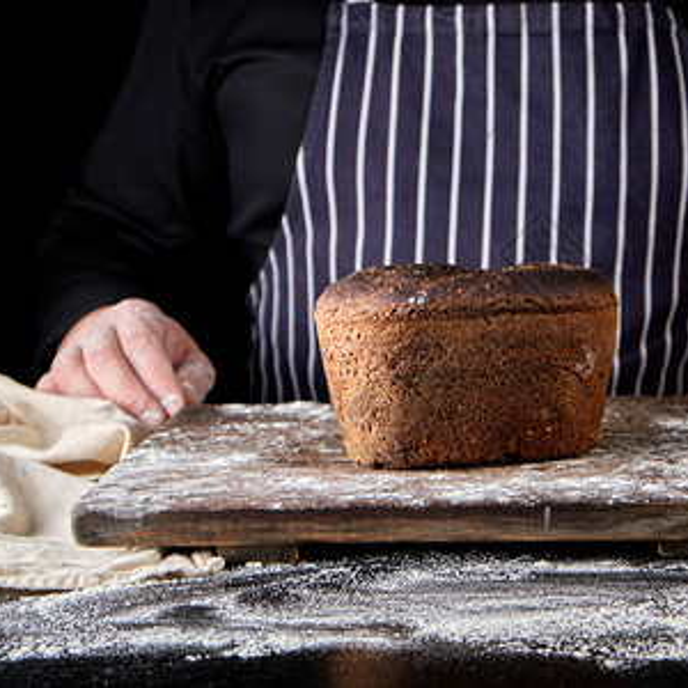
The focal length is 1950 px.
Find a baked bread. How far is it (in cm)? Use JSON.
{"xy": [466, 363], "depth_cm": 114.5}
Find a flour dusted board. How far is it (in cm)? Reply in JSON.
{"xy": [446, 505], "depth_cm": 106.7}
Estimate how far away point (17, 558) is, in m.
1.080
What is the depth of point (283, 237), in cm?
155.7
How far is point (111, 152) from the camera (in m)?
1.686
